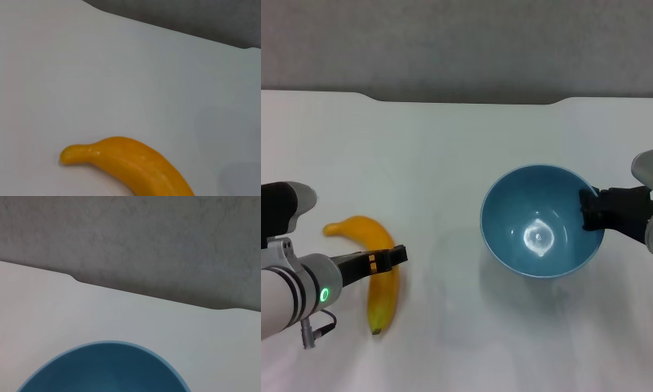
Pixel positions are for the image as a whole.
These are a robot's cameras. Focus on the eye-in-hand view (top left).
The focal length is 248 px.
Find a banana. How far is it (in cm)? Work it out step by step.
Location: (134, 165)
Endpoints: (124, 182), (141, 142)
Span in the image = √((141 - 124)² + (182 - 142)²) = 43 px
Physical span ≈ 3.9 cm
Depth = focal length · physical span / span in the image = 248 · 3.9 / 43 = 22.5 cm
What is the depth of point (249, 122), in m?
0.36
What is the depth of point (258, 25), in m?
0.53
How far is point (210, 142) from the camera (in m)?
0.31
